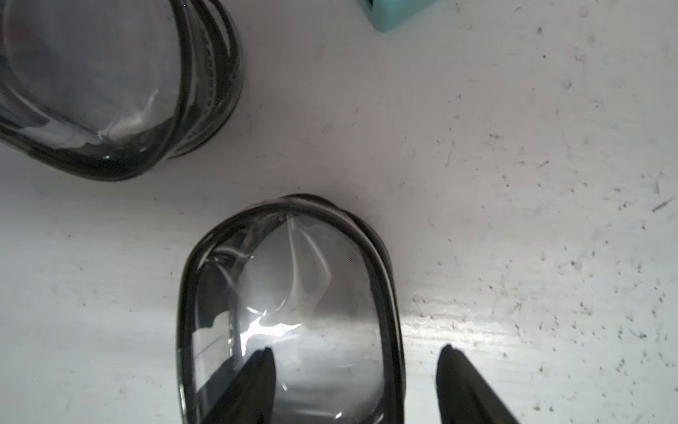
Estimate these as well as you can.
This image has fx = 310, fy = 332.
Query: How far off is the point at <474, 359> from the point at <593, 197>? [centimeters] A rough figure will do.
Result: Close to 9 cm.
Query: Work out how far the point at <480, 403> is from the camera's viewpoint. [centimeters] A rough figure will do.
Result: Depth: 7 cm.
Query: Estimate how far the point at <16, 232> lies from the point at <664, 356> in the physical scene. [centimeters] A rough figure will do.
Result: Best guess: 29 cm.
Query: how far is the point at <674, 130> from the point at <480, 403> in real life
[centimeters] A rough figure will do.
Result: approx 15 cm
